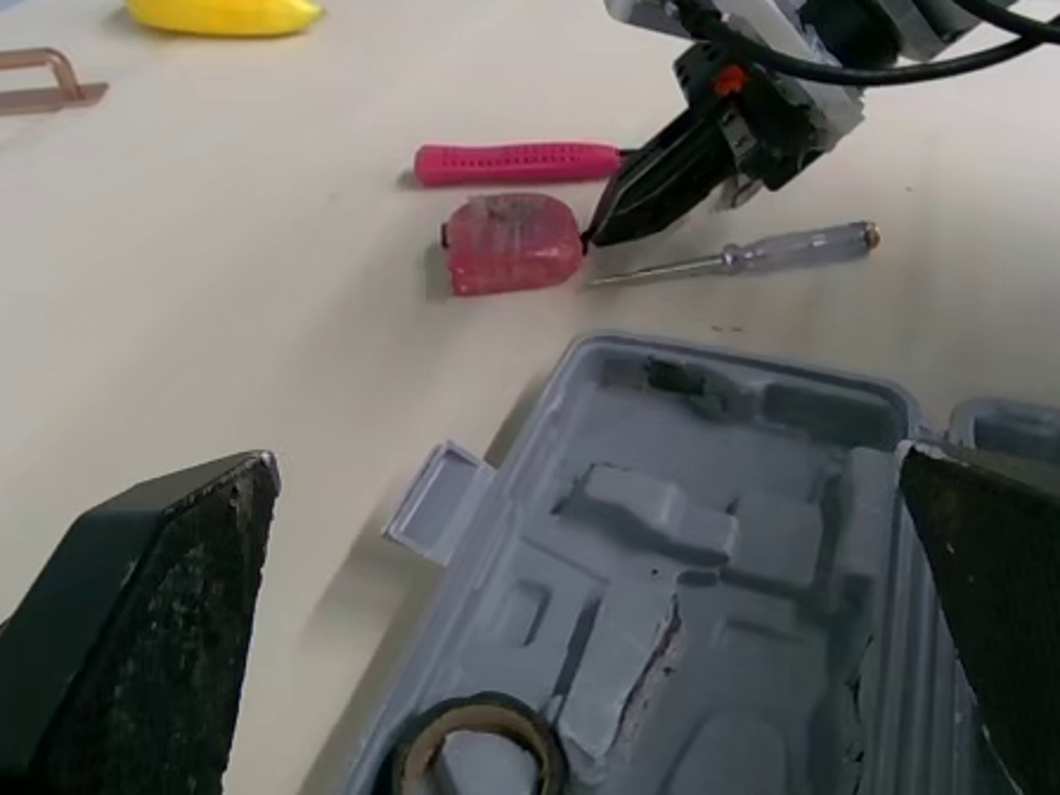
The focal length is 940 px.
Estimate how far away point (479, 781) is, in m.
0.217
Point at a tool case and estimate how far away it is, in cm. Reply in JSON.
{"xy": [694, 531], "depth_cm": 27.0}
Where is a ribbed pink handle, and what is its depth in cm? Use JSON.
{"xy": [526, 159], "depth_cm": 45.8}
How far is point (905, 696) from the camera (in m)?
0.221
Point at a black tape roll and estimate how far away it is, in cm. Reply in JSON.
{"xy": [488, 713], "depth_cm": 22.8}
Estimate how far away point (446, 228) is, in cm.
41.0
